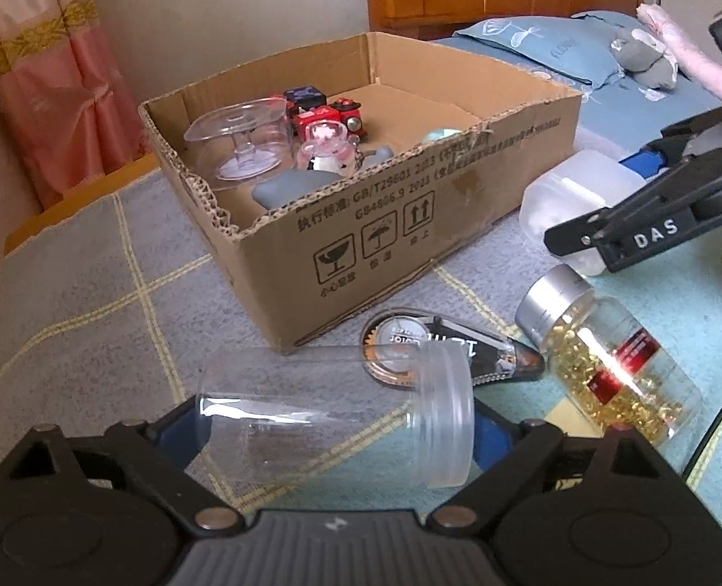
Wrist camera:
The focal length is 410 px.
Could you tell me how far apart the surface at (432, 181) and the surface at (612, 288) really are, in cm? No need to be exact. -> 13
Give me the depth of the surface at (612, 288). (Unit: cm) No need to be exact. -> 21
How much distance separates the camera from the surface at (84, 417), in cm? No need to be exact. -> 17
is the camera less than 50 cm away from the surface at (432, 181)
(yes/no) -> yes
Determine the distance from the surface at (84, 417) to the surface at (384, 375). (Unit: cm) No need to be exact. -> 16
